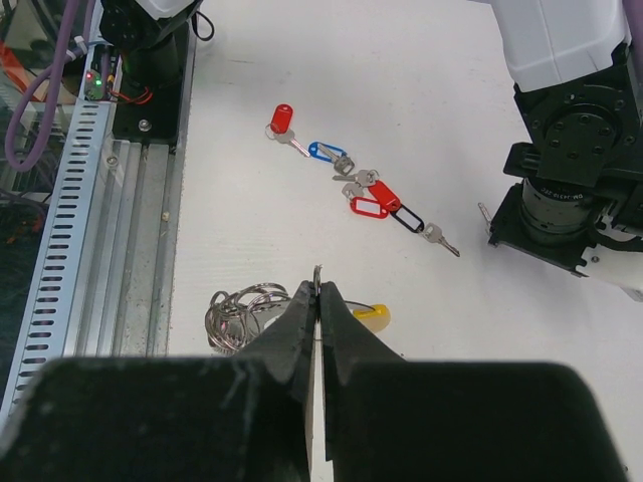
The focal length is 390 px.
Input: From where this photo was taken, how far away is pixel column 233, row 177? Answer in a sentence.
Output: From where the picture was taken, pixel column 233, row 177 is about 0.449 meters away.
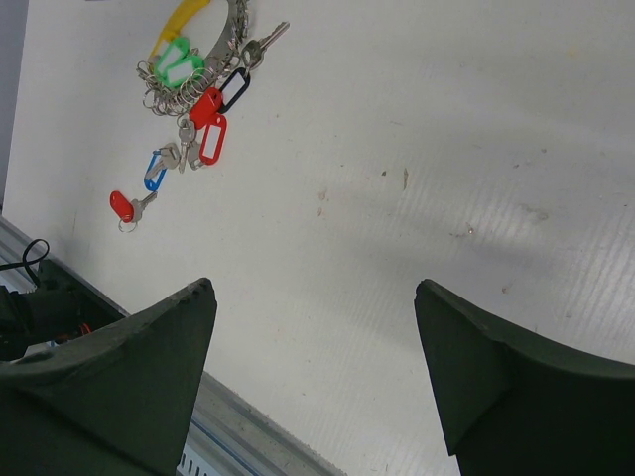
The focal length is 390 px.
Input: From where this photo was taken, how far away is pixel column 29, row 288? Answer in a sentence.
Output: From where the picture was taken, pixel column 29, row 288 is about 0.559 meters away.
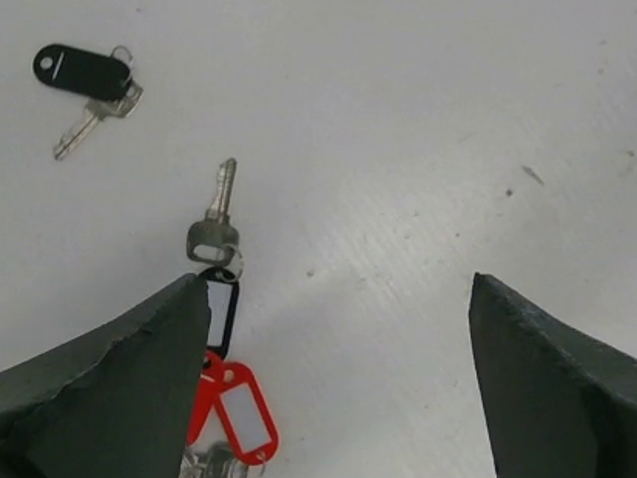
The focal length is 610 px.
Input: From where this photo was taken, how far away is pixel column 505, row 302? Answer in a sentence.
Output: From where the picture was taken, pixel column 505, row 302 is about 0.119 meters away.
